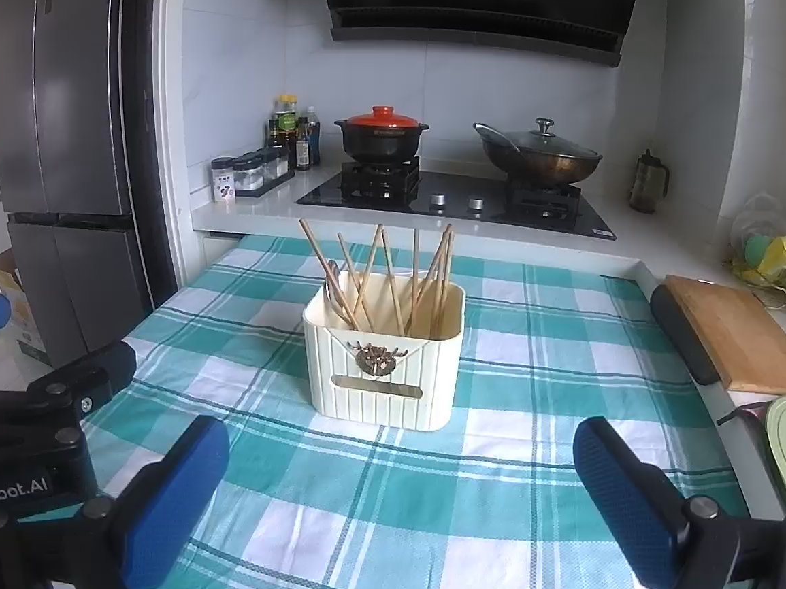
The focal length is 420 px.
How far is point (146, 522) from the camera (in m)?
0.068
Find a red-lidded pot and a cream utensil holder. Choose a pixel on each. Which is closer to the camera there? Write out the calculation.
Red-lidded pot: at (378, 137), depth: about 100.4 cm
Cream utensil holder: at (378, 377), depth: about 42.0 cm
Compare the depths: 42.0 < 100.4
Closer: cream utensil holder
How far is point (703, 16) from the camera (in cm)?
70.7
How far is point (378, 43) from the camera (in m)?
1.185
